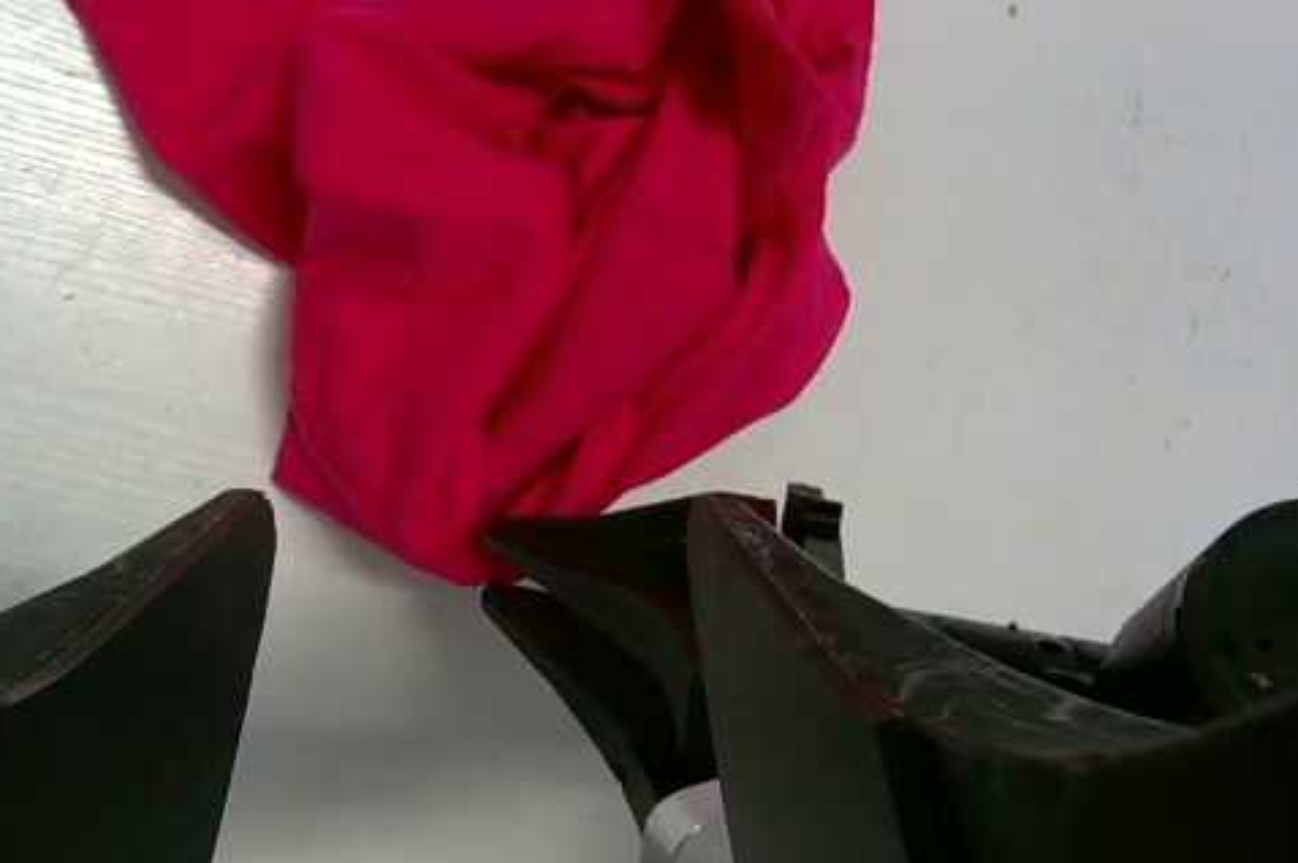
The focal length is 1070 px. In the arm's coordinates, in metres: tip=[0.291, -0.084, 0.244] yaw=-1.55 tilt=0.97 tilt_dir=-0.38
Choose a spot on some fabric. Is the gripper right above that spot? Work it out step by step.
Fabric: at (530, 161)
Going straight down, the gripper lands at: (153, 437)
Error right in the image ≈ 0.108 m
Error up in the image ≈ 0.091 m
Image right, in the arm's axes = (cos(yaw), sin(yaw)) = (cos(-1.55), sin(-1.55)) = (0.021, -1.000)
Image up, in the arm's axes = (-sin(yaw), cos(yaw)) = (1.000, 0.021)
Move = error right * image right + error up * image up = 0.108 * (0.021, -1.000) + 0.091 * (1.000, 0.021) = (0.093, -0.106) m
Target = tip + move = (0.291, -0.084) + (0.093, -0.106) = (0.384, -0.190) m
Length of the move = sqrt(0.093^2 + (-0.106)^2) = 0.141 m
Lined up (within 0.02 m)? 0.141 >= 0.02, so no
